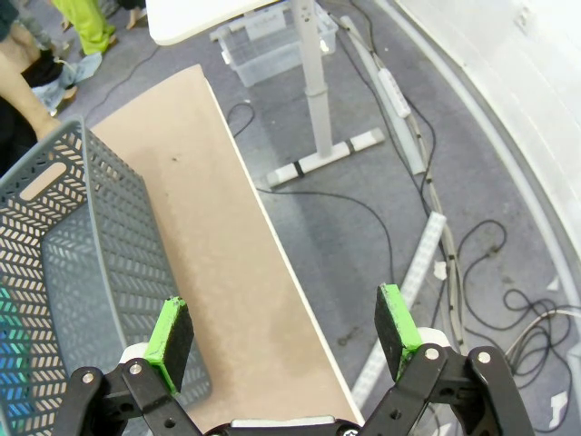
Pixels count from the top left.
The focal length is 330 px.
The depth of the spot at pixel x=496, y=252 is 43.5 inches.
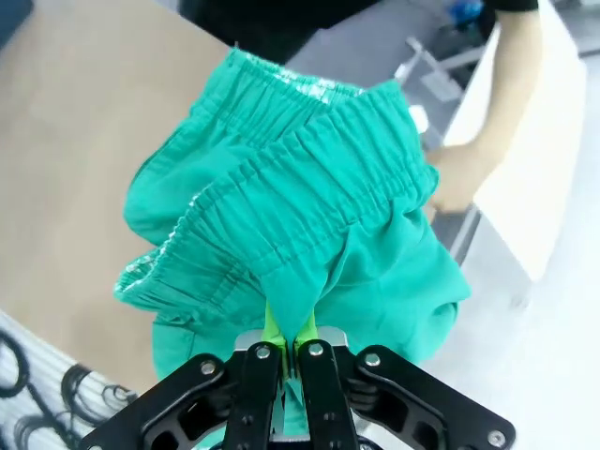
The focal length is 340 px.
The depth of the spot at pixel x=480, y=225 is 73.9 inches.
